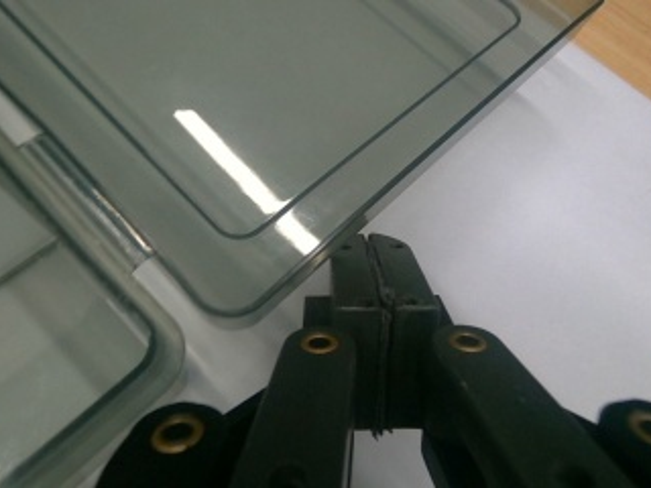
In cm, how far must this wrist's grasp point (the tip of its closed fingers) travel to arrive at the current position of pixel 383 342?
3.5

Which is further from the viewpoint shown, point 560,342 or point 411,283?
point 560,342

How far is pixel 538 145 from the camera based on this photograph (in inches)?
5.62

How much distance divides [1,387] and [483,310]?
114mm

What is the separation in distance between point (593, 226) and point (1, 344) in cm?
15.9

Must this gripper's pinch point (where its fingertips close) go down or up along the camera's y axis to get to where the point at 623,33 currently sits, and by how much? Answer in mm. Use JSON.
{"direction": "up", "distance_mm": 105}

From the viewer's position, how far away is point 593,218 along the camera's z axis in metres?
0.13

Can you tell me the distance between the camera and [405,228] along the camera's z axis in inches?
4.87

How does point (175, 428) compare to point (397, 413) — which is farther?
point (397, 413)

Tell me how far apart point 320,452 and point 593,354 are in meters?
0.10

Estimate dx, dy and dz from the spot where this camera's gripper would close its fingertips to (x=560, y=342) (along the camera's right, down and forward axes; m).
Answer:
(0.053, 0.020, 0.004)

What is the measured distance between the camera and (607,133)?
149 mm

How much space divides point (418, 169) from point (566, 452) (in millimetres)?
94

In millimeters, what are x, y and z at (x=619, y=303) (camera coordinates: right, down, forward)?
(83, 17, 124)

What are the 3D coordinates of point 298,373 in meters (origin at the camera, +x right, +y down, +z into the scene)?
(-0.004, 0.019, 0.064)

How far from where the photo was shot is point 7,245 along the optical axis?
0.345ft

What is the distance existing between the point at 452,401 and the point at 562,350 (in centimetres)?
7.0

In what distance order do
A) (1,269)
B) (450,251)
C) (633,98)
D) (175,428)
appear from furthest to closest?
(633,98) → (450,251) → (1,269) → (175,428)

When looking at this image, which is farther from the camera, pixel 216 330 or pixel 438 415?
pixel 216 330

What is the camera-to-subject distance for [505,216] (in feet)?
0.43

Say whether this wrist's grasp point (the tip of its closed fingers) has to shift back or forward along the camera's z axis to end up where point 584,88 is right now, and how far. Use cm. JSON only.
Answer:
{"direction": "forward", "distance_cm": 4.4}

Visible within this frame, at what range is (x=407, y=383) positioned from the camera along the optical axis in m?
0.08

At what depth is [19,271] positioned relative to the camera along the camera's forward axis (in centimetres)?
10.3

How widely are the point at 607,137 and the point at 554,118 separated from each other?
0.063 ft

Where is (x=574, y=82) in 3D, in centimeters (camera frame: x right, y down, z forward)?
(8.9, -5.8, 15.6)

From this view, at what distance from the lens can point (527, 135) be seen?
0.472 ft

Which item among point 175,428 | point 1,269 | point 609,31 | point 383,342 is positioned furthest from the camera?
point 609,31
